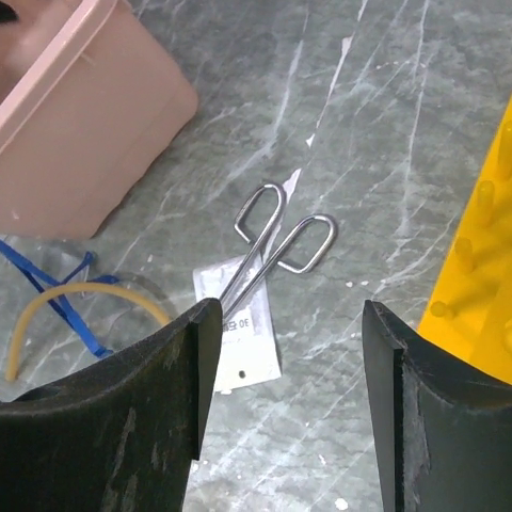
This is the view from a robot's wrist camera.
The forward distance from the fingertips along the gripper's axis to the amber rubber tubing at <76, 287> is 13.0 cm.
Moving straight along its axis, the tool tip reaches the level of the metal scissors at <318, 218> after 15.9 cm.
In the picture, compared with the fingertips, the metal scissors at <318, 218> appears higher.
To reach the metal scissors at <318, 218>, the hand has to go right.
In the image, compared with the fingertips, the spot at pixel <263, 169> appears higher.
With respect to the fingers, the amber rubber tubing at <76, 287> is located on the left.
